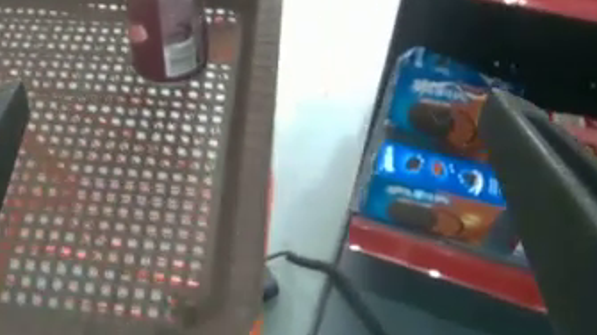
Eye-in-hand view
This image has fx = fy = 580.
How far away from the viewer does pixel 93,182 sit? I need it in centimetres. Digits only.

40.6

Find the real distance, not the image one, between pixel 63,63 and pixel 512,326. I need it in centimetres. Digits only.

93.5

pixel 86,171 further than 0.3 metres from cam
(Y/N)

Y

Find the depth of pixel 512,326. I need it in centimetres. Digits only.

110.8

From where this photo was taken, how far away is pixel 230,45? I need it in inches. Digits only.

19.3

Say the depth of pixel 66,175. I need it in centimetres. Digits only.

40.7

